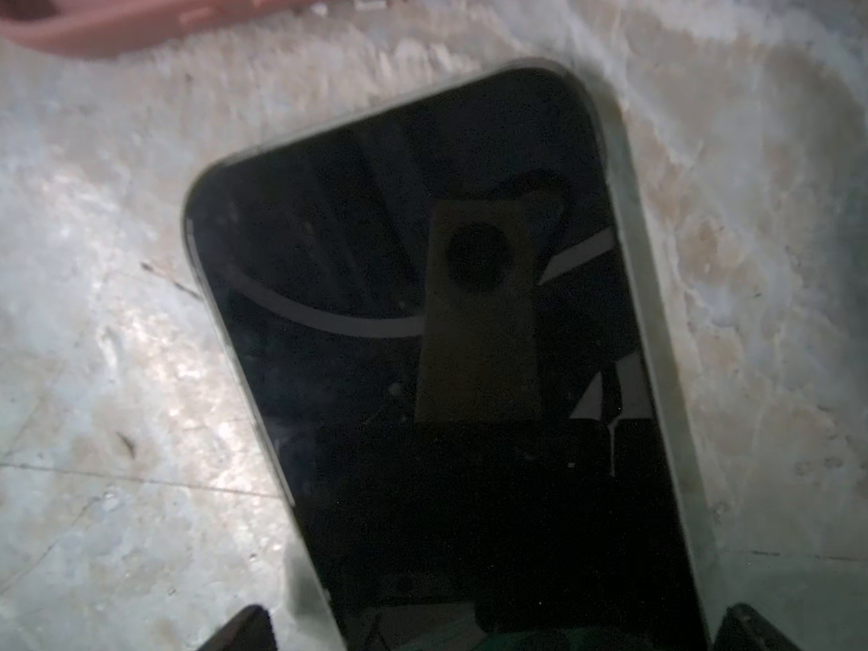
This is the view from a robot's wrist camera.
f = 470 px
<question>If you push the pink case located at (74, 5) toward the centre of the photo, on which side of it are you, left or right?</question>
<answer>left</answer>
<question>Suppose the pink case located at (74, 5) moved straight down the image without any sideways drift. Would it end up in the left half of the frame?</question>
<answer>yes</answer>
